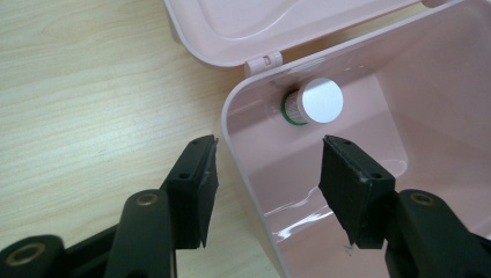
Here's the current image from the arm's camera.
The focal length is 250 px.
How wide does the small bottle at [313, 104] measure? It measures about 3.6 cm.
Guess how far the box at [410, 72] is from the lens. 25.8 cm, roughly.
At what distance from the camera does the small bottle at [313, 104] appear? Its depth is about 21.9 cm.
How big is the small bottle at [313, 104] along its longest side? 6.1 cm, roughly.
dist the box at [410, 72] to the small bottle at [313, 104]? Estimated: 12.5 cm.
